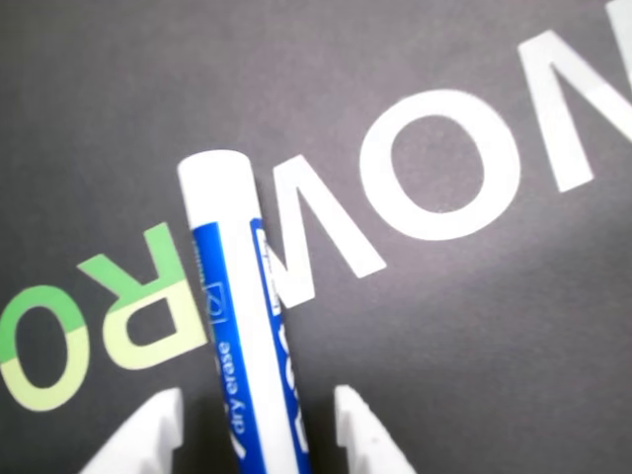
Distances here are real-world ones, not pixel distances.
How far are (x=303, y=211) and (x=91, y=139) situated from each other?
0.246 ft

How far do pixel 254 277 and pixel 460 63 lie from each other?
76 mm

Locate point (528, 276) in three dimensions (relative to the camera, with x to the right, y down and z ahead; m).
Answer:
(0.051, 0.008, 0.082)

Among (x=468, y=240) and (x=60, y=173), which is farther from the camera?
(x=60, y=173)

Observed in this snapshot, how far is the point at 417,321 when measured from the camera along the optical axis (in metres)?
0.087

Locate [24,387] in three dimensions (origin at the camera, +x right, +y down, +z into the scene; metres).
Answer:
(-0.094, 0.048, 0.110)

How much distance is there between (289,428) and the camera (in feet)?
0.260

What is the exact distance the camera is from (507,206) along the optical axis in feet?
0.277

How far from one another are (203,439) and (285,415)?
0.110 ft

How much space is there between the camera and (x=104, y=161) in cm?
10.9

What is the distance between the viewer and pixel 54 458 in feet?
0.348

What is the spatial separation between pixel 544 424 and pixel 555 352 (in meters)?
0.017

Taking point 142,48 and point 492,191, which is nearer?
point 492,191

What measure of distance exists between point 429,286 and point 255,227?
0.151 ft

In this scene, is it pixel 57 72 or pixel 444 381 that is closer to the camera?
pixel 444 381

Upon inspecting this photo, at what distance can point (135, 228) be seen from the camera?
10.6cm

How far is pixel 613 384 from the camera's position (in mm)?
77

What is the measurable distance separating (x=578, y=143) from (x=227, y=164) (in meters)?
0.084

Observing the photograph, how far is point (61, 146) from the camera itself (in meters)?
0.113

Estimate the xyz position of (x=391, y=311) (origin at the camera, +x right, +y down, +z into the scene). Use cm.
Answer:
(2.0, 1.8, 8.8)

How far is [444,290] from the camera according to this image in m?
0.086
